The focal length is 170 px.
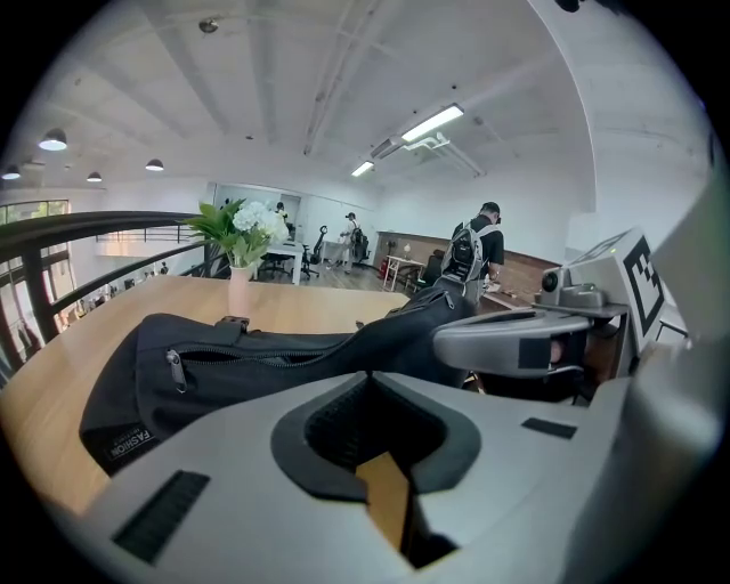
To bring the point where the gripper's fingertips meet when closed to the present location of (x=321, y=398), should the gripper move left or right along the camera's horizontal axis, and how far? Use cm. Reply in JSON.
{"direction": "left", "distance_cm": 2.9}

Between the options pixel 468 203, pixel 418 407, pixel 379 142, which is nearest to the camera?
pixel 418 407

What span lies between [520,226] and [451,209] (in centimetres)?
144.1

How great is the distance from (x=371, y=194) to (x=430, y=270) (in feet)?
11.635

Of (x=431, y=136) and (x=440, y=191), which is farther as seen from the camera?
(x=440, y=191)

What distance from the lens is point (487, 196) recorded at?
2420mm

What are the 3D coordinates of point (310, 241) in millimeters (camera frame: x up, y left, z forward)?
(1538, 1694, 5148)

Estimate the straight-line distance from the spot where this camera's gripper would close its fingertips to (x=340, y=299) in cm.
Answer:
56.3

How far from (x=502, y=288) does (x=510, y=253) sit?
55.4cm

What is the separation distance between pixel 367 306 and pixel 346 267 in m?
4.294

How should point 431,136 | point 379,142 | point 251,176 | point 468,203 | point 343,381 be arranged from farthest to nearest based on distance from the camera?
point 251,176 > point 379,142 > point 468,203 > point 431,136 > point 343,381

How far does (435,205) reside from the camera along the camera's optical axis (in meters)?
3.441

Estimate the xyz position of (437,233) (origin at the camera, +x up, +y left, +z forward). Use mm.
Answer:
(1218, -1545, 3414)

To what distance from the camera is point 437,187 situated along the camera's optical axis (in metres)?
3.366

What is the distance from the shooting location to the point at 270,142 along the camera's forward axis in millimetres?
3713

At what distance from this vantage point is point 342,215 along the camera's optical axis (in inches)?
204.84

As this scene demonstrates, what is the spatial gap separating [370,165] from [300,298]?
438.2 cm

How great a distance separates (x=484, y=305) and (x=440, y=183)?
2761 millimetres

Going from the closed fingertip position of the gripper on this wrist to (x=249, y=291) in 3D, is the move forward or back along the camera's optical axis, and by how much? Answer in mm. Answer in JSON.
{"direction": "forward", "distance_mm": 294}

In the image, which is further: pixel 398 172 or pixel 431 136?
pixel 398 172

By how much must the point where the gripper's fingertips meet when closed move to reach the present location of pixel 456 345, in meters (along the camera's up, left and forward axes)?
(0.020, -0.047, -0.016)

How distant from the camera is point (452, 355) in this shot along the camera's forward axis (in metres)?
0.095

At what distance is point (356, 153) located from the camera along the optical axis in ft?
12.936

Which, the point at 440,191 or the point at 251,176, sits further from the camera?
the point at 251,176

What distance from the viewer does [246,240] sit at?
334 mm

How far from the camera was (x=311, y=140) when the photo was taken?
3.453 metres

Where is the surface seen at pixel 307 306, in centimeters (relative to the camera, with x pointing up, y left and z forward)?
(-5.2, 18.7, 54.3)
